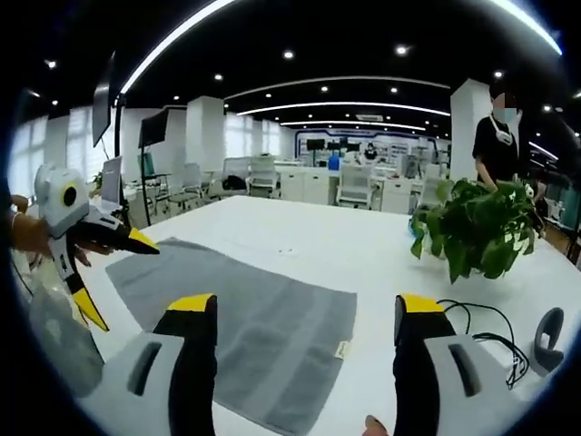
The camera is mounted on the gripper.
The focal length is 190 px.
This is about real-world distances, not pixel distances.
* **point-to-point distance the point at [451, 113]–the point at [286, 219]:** 413cm.
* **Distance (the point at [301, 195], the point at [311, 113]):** 386cm.
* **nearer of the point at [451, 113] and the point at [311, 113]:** The point at [451, 113].
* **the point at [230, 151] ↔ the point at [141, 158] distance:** 422cm.
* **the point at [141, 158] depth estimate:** 144cm.
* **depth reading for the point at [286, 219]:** 89cm.
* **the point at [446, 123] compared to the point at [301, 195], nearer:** The point at [301, 195].
